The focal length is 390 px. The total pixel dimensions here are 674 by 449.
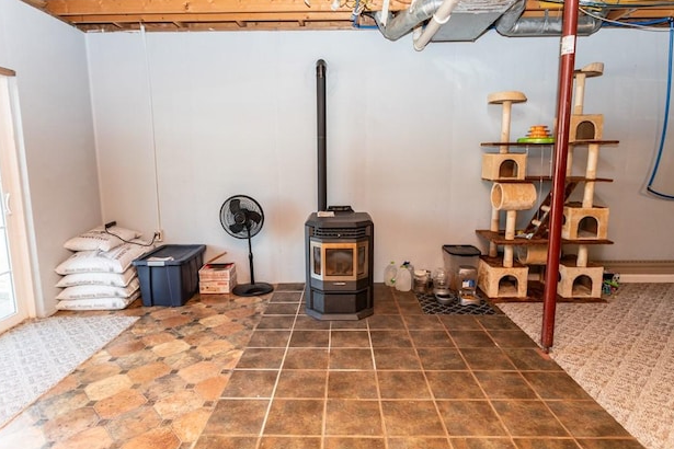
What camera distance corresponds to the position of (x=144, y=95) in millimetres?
3805

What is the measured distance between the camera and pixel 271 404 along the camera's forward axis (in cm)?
205

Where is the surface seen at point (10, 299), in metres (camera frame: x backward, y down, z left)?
(-3.03, 0.58, 2.54)

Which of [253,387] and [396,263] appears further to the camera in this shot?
[396,263]

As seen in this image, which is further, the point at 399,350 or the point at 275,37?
the point at 275,37

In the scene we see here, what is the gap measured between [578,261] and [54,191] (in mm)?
4677

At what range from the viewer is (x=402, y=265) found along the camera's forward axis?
3952mm

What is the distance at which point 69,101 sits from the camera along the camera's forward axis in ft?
11.4

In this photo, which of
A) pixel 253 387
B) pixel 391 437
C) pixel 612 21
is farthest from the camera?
pixel 612 21

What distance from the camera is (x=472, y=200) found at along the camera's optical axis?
3982 millimetres

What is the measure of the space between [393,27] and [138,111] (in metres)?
2.55

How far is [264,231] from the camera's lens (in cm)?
400

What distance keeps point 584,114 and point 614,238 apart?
1.34 meters

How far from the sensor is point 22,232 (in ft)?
10.1

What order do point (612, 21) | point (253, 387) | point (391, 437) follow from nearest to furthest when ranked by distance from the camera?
point (391, 437)
point (253, 387)
point (612, 21)

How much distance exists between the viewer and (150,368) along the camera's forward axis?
241 cm

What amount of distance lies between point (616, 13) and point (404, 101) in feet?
6.36

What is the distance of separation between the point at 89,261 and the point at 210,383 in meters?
1.86

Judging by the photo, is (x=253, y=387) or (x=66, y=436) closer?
(x=66, y=436)

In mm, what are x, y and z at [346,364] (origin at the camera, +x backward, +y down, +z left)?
(-2451, 881, -62)

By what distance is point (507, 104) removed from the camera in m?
3.50

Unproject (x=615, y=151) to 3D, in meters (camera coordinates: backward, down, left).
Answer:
(-3.93, -0.74, -2.83)

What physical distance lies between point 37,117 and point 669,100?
572 cm
